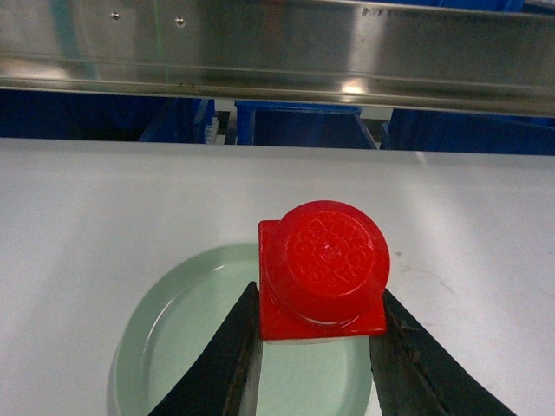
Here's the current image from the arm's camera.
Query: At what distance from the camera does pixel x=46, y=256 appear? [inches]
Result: around 12.1 in
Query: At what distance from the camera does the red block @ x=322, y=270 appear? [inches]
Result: around 2.9 in
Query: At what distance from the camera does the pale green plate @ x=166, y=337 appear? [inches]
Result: around 10.2 in
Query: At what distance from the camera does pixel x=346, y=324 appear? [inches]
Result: around 3.2 in
